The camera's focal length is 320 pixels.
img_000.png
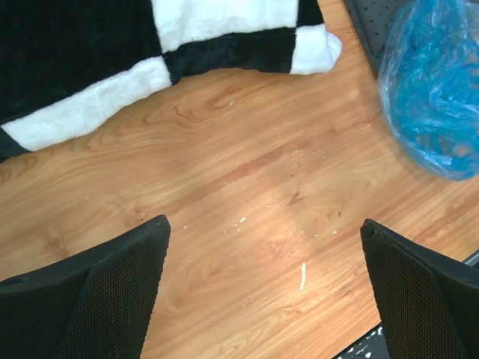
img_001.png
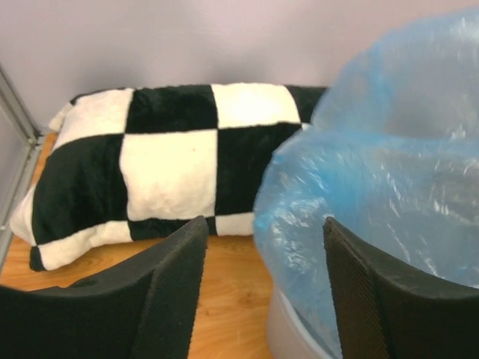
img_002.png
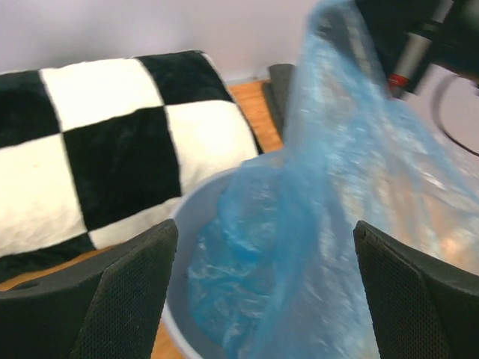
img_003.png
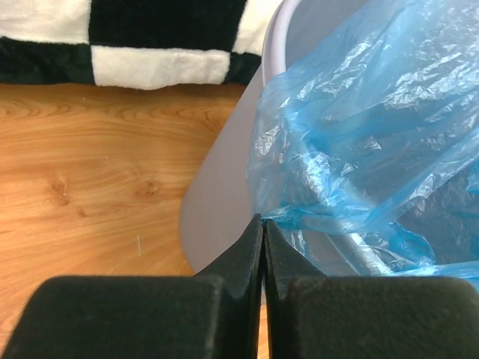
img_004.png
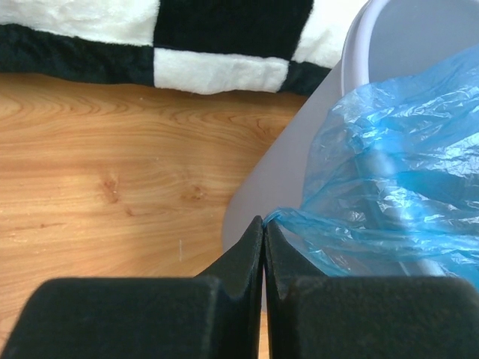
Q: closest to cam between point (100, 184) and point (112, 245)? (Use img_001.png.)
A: Point (100, 184)
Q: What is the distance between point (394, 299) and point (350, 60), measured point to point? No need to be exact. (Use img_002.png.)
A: 175 millimeters
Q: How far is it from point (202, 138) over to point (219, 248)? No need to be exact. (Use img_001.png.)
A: 220 millimeters
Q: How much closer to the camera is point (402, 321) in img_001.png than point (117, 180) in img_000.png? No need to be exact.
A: 330 millimeters
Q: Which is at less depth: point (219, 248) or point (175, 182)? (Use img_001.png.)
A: Point (175, 182)
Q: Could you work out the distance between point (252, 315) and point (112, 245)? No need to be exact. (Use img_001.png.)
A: 287 millimeters
